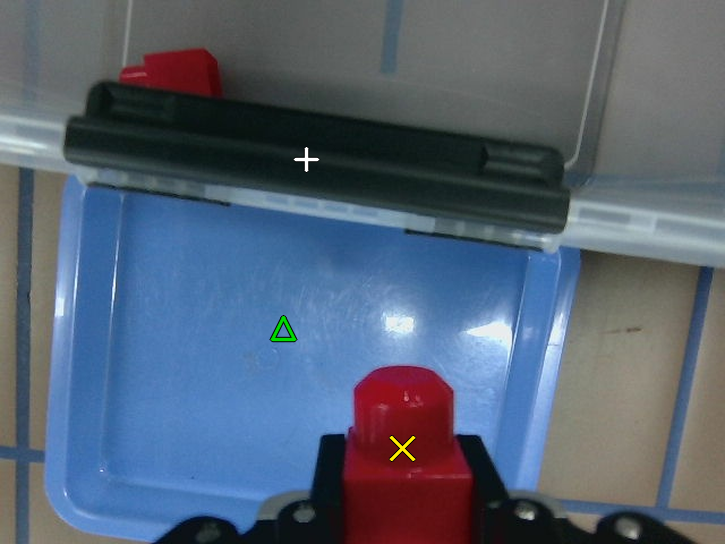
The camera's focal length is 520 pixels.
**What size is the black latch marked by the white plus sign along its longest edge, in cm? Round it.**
18

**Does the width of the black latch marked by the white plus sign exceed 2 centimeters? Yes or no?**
Yes

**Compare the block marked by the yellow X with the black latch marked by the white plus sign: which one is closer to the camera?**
block

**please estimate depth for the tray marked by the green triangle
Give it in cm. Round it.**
37

